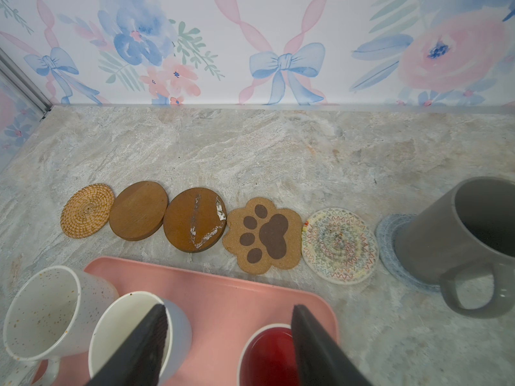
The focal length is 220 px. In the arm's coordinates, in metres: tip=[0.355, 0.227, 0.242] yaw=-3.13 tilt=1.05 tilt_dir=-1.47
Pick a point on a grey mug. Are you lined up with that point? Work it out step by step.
Grey mug: pixel (457, 240)
Spot straight below the gripper: (254, 333)
Gap right in the picture ≈ 0.201 m
Gap up in the picture ≈ 0.072 m
Picture right, in the arm's axes = (cos(yaw), sin(yaw)) = (cos(-3.13), sin(-3.13)) = (-1.000, -0.012)
Picture up, in the arm's axes = (-sin(yaw), cos(yaw)) = (0.012, -1.000)
Move = gap right × picture right + gap up × picture up = 0.201 × (-1.000, -0.012) + 0.072 × (0.012, -1.000) = (-0.200, -0.074) m
New position = tip + move = (0.355, 0.227) + (-0.200, -0.074) = (0.155, 0.153) m
Distance to move = √((-0.200)² + (-0.074)²) = 0.213 m
Lined up (within 0.02 m)? 0.213 ≥ 0.02, so no
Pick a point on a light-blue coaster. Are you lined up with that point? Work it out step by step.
Light-blue coaster: pixel (386, 234)
Spot straight below the gripper: (254, 333)
Gap right in the picture ≈ 0.195 m
Gap up in the picture ≈ 0.122 m
Picture right, in the arm's axes = (cos(yaw), sin(yaw)) = (cos(-3.13), sin(-3.13)) = (-1.000, -0.012)
Picture up, in the arm's axes = (-sin(yaw), cos(yaw)) = (0.012, -1.000)
Move = gap right × picture right + gap up × picture up = 0.195 × (-1.000, -0.012) + 0.122 × (0.012, -1.000) = (-0.194, -0.124) m
New position = tip + move = (0.355, 0.227) + (-0.194, -0.124) = (0.161, 0.103) m
Distance to move = √((-0.194)² + (-0.124)²) = 0.230 m
Lined up (within 0.02 m)? 0.230 ≥ 0.02, so no
